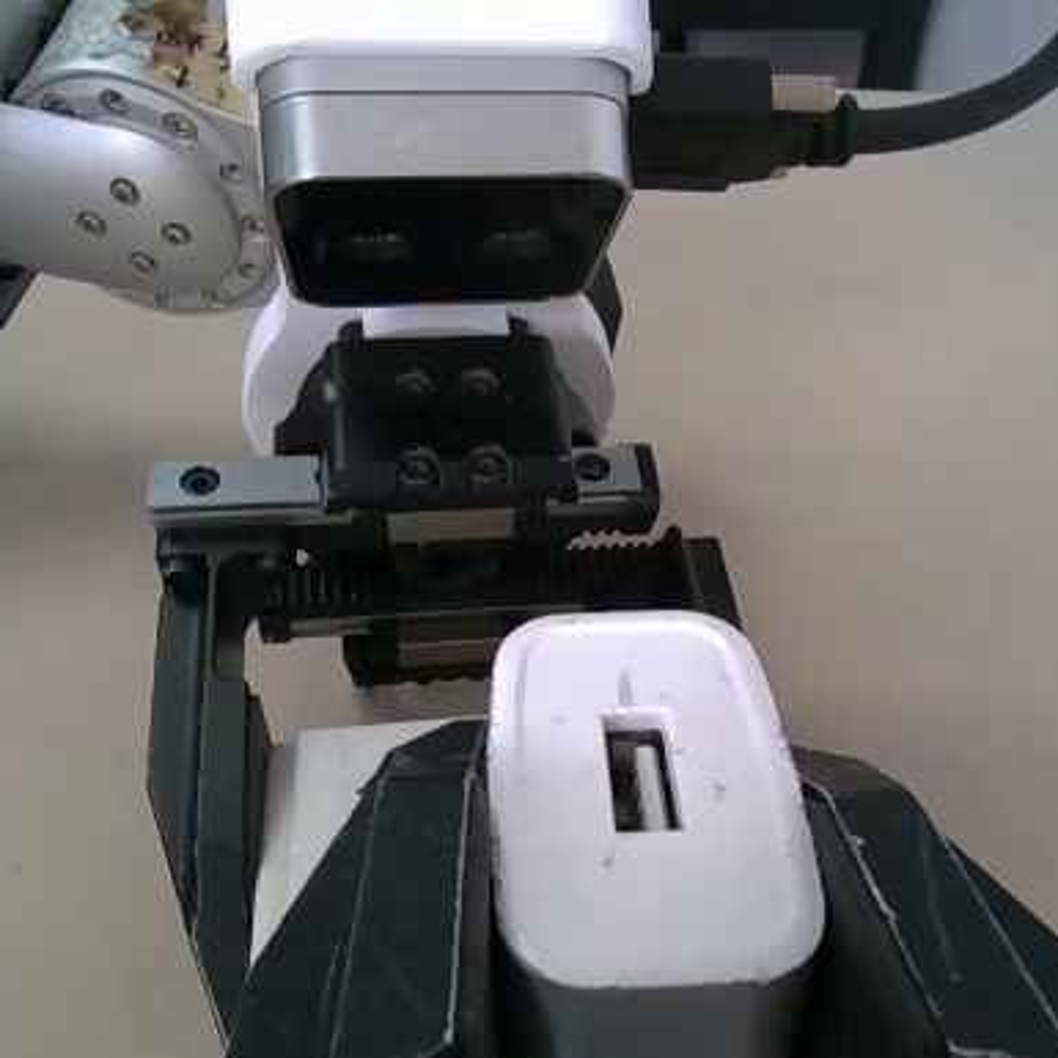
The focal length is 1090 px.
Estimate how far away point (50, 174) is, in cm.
21.5
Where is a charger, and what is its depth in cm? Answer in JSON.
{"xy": [638, 828], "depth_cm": 7.9}
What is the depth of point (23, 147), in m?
0.213
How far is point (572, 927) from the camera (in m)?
0.070
